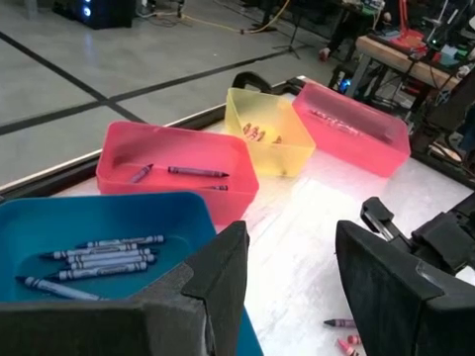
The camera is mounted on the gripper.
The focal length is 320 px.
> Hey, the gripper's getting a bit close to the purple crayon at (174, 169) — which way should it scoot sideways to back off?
right
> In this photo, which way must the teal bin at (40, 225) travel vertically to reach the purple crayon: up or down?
up
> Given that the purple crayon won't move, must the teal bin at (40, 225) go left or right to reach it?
right
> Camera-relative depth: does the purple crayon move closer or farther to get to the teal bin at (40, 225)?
closer
